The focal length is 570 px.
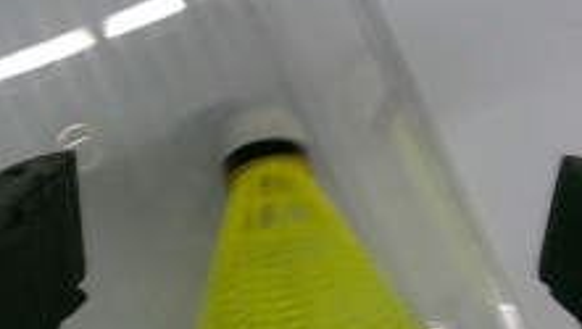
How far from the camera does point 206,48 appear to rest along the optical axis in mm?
190

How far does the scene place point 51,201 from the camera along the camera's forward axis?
87mm

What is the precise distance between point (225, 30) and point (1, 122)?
0.080 meters

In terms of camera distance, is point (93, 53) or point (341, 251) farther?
point (93, 53)

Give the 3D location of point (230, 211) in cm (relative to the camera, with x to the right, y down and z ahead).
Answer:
(-1.7, 1.3, 15.8)

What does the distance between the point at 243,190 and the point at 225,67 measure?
0.052 meters

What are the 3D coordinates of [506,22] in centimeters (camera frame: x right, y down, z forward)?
(7.6, -5.0, 20.5)

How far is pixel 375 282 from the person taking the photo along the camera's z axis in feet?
0.509

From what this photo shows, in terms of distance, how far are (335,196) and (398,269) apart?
0.033m

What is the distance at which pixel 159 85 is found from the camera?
0.188 m

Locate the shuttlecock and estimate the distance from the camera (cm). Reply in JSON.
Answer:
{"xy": [296, 290], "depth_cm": 15.3}

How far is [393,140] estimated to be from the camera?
0.646ft

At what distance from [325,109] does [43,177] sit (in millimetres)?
120

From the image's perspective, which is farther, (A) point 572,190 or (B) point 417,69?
(B) point 417,69

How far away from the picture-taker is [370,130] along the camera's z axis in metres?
0.196

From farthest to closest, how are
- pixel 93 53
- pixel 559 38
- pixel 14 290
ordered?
pixel 559 38, pixel 93 53, pixel 14 290

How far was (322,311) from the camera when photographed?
15.2 centimetres

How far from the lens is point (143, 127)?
0.187 m
